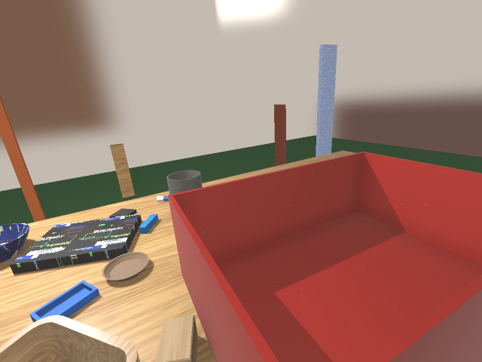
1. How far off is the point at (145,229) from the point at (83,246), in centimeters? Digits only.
12
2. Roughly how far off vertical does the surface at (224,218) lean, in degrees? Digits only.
0
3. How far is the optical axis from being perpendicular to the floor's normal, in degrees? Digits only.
19
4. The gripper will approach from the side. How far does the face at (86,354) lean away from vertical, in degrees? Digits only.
0
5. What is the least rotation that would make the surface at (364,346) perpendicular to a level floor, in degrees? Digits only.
90
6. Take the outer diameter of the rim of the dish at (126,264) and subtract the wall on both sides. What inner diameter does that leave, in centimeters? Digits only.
7
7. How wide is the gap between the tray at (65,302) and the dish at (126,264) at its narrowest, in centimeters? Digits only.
2
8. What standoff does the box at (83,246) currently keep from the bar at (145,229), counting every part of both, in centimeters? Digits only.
1
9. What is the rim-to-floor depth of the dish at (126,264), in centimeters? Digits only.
1
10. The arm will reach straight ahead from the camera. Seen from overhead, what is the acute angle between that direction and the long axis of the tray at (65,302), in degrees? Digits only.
31
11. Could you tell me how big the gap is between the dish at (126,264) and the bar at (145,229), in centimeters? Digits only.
8
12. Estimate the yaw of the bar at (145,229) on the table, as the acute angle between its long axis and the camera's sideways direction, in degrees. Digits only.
85
